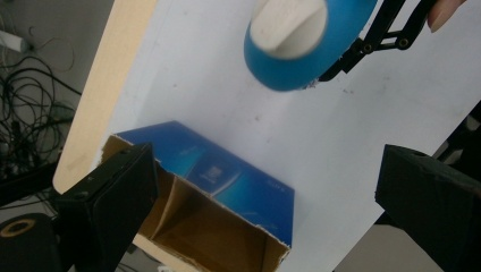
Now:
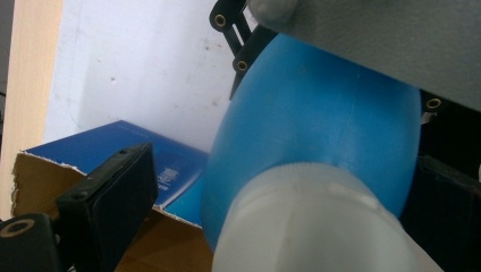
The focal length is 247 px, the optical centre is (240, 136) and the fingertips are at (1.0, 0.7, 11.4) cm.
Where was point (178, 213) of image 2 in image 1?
[224, 203]
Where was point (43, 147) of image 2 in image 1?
[125, 134]
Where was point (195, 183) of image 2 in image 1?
[236, 181]
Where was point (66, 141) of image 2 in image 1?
[136, 132]
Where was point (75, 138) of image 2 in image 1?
[143, 131]
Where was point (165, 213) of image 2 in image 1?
[213, 200]
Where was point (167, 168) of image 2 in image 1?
[213, 166]
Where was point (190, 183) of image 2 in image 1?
[232, 180]
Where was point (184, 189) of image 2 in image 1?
[227, 185]
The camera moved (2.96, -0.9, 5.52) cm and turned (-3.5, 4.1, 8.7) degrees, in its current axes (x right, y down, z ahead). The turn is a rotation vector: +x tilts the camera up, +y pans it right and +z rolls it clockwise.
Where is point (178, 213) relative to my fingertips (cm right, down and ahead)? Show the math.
Match in image 1: (224, 203)
Lens distortion: small
With the camera's turn undone = (224, 203) rotated by (3.5, -4.1, -8.7) degrees = (216, 190)
Shift in x = 216 - 178 = 38 px
Pixels from centre = 216 - 240 = -24 px
Depth = (focal length * move right - pixels from centre * move ahead) / shift = (247 * 2.96 - (-24) * 5.52) / 38 = (731.12 - (-132.48)) / 38 = 863.6 / 38 = 22.7 cm
Right of the camera = (x - centre x) * depth / focal length = (178 - 240) * 22.7 / 247 = -5.7 cm
Down from the camera = (y - centre y) * depth / focal length = (213 - 136) * 22.7 / 247 = 7.1 cm
Offset = (right, down, depth) - fingertips = (-5.7, 7.1, 22.7) - (1.0, 0.7, 11.4) = (-6.7, 6.4, 11.3) cm
Would the fingertips close on that exact spot? no
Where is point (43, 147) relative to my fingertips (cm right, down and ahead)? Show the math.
Match in image 1: (125, 134)
Lens distortion: small
With the camera's turn undone = (125, 134) rotated by (3.5, -4.1, -8.7) degrees = (103, 138)
Shift in x = 103 - 43 = 60 px
Pixels from centre = 103 - 240 = -137 px
Depth = (focal length * move right - pixels from centre * move ahead) / shift = (247 * 2.96 - (-137) * 5.52) / 60 = (731.12 - (-756.24)) / 60 = 1487.36 / 60 = 24.8 cm
Right of the camera ≈ -20.0 cm
Down from the camera ≈ 1.2 cm
Offset = (right, down, depth) - fingertips = (-20.0, 1.2, 24.8) - (1.0, 0.7, 11.4) = (-21.0, 0.5, 13.4) cm
Would the fingertips close on that exact spot? no
